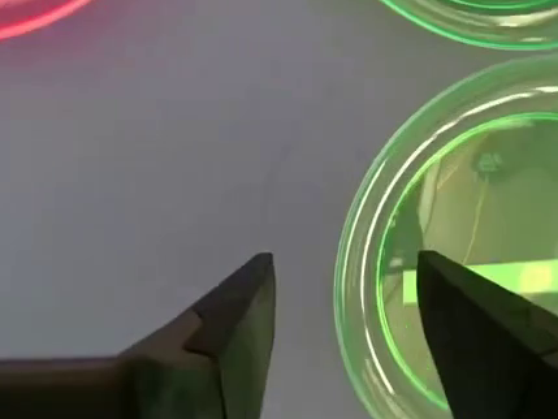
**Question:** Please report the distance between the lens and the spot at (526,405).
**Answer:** 0.061 m

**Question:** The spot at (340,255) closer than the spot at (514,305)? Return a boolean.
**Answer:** False

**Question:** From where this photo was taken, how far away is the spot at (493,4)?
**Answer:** 0.145 m

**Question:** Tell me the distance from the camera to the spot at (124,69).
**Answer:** 0.143 m

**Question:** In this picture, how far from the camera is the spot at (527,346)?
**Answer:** 0.061 m

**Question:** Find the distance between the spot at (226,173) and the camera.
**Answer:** 0.146 m

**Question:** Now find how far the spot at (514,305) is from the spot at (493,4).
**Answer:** 0.118 m

